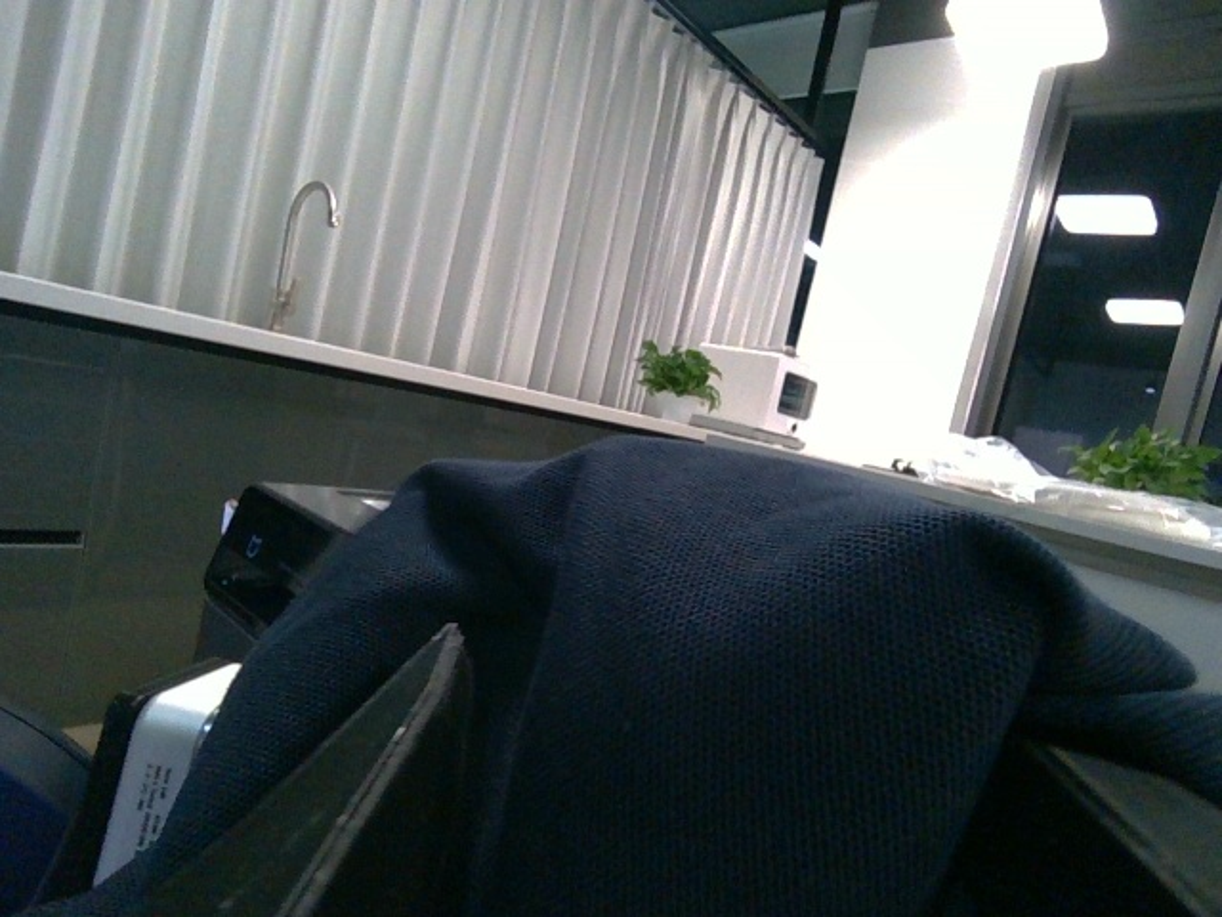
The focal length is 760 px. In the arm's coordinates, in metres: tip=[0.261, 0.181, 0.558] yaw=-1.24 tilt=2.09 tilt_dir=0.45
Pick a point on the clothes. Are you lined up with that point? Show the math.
Clothes: pixel (764, 556)
Going straight down, the gripper lands at: (671, 638)
Error right in the image ≈ 0.005 m
Error up in the image ≈ -0.020 m, ignoring height (the point only appears above the landing spot because of the viewpoint)
Image right, in the arm's axes = (cos(yaw), sin(yaw)) = (cos(-1.24), sin(-1.24)) = (0.325, -0.946)
Image up, in the arm's axes = (-sin(yaw), cos(yaw)) = (0.946, 0.325)
Move = error right × image right + error up × image up = 0.005 × (0.325, -0.946) + (-0.020) × (0.946, 0.325) = (-0.017, -0.011) m
New position = tip + move = (0.261, 0.181) + (-0.017, -0.011) = (0.244, 0.170) m
Length of the move = √((-0.017)² + (-0.011)²) = 0.02025 m
Lined up (within 0.02 m)? 0.02025 ≥ 0.02, so no
